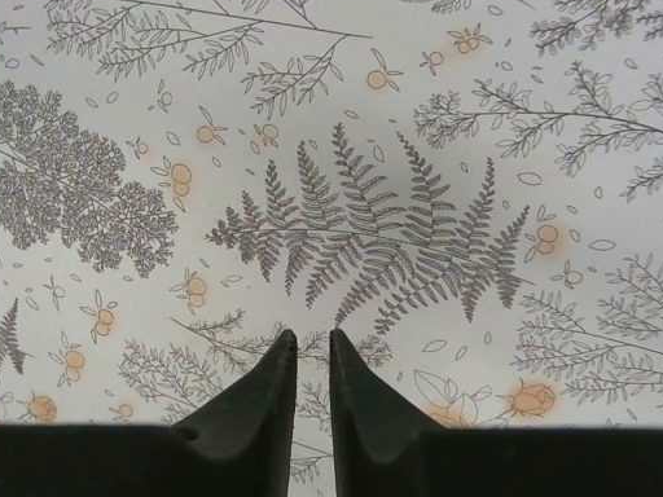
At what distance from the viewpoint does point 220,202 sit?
26.1 cm

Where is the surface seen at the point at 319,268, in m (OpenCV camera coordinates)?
(-0.006, 0.010, 0.259)

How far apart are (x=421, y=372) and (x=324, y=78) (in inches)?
5.99

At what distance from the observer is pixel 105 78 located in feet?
0.851

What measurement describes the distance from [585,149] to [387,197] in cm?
8.9

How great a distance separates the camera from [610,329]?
0.240 meters

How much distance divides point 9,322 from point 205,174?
15.8cm

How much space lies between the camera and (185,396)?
285 mm

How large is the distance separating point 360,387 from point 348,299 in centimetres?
16.1

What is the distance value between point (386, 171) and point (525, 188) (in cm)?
6.4

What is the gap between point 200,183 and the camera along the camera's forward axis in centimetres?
26.1

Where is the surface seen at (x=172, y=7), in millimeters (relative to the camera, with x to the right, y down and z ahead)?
(-77, -116, 248)

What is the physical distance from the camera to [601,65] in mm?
222

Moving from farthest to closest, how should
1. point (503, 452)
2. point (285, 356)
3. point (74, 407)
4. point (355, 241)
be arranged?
point (74, 407)
point (355, 241)
point (285, 356)
point (503, 452)

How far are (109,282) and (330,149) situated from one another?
14.5 cm

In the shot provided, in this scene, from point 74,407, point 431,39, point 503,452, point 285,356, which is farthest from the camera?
point 74,407

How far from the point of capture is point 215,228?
26.4 cm

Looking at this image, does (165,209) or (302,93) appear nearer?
(302,93)

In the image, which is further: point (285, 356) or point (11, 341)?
point (11, 341)

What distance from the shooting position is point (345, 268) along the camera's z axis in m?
0.256

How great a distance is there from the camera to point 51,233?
11.05 inches

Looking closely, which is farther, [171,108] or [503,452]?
[171,108]

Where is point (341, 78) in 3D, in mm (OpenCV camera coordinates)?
(4, -79, 241)
